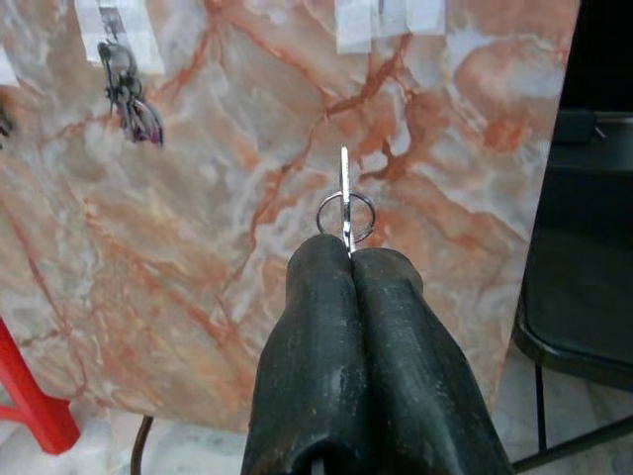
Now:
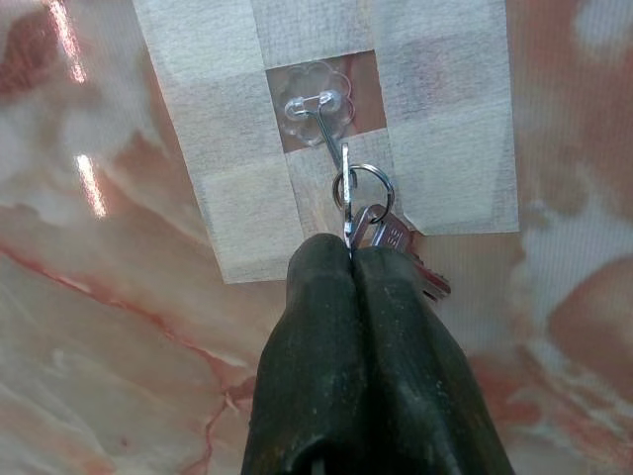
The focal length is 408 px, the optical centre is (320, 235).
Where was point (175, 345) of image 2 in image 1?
[305, 97]
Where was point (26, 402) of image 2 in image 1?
[223, 130]
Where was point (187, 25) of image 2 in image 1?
out of view
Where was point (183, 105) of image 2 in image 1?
out of view
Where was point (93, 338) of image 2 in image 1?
[268, 93]
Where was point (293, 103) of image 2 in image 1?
out of view
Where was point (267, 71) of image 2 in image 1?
out of view
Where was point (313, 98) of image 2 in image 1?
out of view
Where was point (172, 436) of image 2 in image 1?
[289, 152]
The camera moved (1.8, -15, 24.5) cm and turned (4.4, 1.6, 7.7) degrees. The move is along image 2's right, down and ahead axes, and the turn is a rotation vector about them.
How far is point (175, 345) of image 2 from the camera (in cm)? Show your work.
Match in image 1: (305, 97)
Lens distortion: small
Without the rotation = (305, 97) rotated by (-4.4, -1.6, -7.7) degrees = (278, 135)
Parallax in y = 135 - 345 = -210 px
Pixels from centre = 135 - 235 = -100 px
Depth = (focal length × move down - pixels from centre × move ahead) / parallax = (408 × (-15) - (-100) × 24.5) / (-210) = (-6120 - (-2450)) / (-210) = -3670 / (-210) = 17.5 cm
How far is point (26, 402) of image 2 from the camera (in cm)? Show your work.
Match in image 1: (223, 130)
Lens distortion: small
Without the rotation = (223, 130) rotated by (-4.4, -1.6, -7.7) degrees = (201, 177)
Parallax in y = 177 - 402 = -225 px
Pixels from centre = 177 - 235 = -58 px
Depth = (focal length × move down - pixels from centre × move ahead) / parallax = (408 × (-15) - (-58) × 24.5) / (-225) = (-6120 - (-1421)) / (-225) = -4699 / (-225) = 20.9 cm
